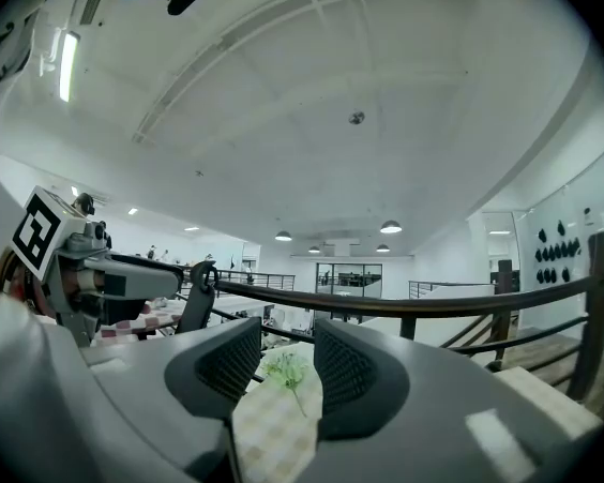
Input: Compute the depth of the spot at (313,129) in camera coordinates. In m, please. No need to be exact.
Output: I'd estimate 2.33 metres.
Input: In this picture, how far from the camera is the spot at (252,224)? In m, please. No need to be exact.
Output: Its depth is about 5.00 metres.
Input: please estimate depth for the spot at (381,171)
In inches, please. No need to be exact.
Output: About 119 inches.
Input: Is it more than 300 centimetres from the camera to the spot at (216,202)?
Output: yes
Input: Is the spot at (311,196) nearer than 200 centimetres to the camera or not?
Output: no
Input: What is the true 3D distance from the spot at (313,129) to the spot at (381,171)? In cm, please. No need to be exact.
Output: It comes to 166 centimetres.
